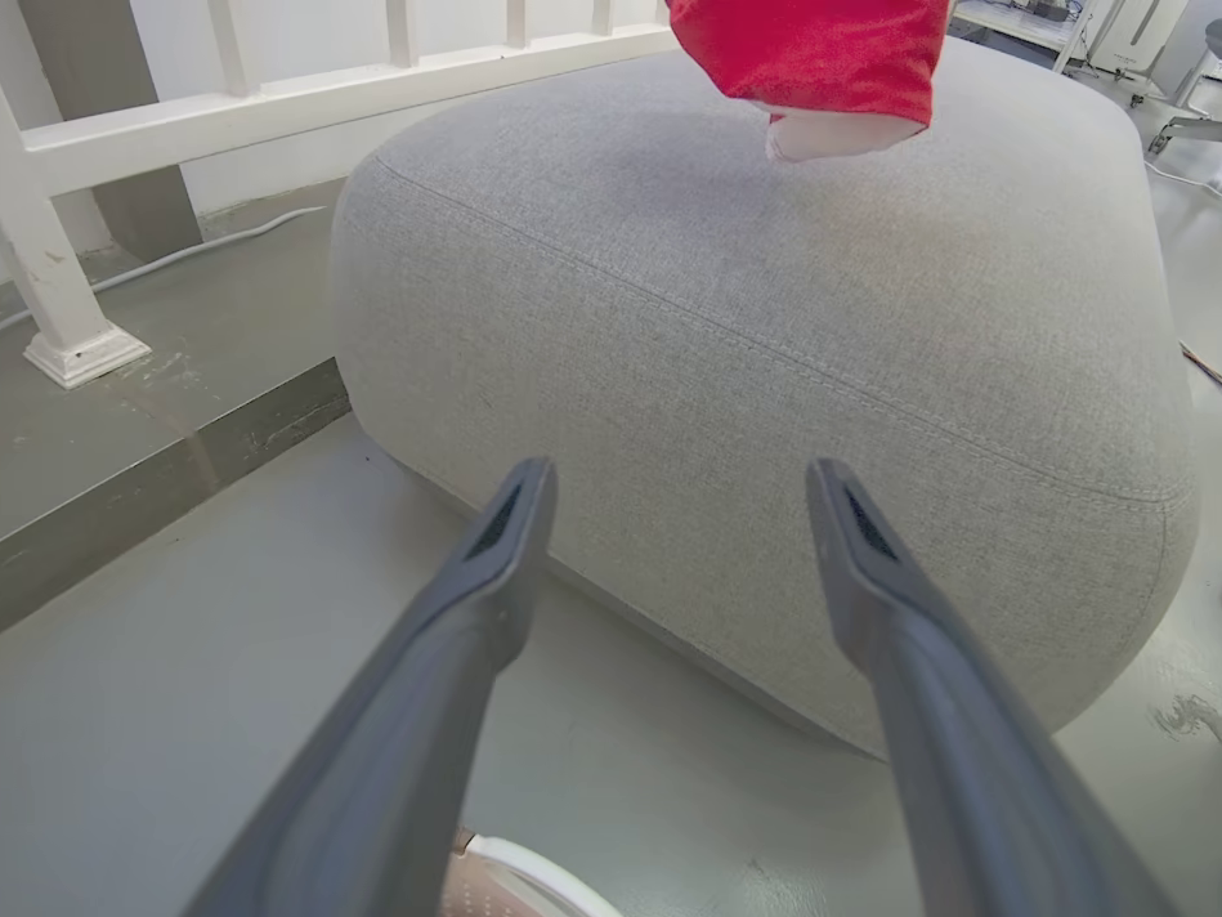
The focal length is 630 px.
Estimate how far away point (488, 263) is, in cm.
35.0
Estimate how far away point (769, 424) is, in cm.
30.8
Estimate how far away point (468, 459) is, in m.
0.424
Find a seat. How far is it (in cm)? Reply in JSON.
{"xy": [764, 321], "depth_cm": 31.3}
